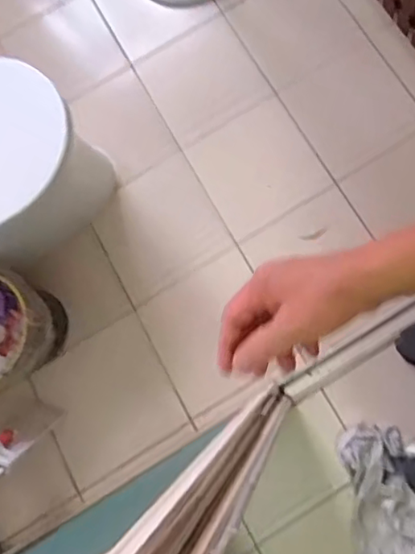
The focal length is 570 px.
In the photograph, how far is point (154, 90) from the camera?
160.3cm

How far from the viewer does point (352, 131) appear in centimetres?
148.0

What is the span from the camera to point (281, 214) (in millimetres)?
1495

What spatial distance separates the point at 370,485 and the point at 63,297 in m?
0.85

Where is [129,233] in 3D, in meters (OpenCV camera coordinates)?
(-0.199, -0.123, 1.544)

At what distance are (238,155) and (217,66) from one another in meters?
0.27

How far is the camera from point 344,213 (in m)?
1.46

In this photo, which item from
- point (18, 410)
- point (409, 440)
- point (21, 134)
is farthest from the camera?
point (18, 410)

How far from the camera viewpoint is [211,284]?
4.955 feet

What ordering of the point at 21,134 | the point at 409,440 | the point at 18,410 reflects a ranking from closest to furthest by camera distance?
1. the point at 21,134
2. the point at 409,440
3. the point at 18,410

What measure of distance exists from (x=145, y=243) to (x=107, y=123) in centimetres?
36.5

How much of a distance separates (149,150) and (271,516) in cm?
95.8

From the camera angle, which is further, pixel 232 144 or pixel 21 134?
pixel 232 144

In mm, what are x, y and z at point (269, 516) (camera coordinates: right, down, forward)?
(147, 518, 1412)

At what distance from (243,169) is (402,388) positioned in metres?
0.67

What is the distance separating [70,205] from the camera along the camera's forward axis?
162.7 cm

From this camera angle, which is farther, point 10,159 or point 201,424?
point 201,424

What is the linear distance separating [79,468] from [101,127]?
0.85 metres

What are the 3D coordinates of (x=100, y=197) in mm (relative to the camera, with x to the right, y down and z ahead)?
(-294, -229, 1640)

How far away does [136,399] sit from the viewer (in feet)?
4.88

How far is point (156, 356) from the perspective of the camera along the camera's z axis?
149.9 centimetres

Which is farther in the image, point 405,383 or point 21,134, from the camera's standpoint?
point 405,383

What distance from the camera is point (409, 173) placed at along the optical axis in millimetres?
1426
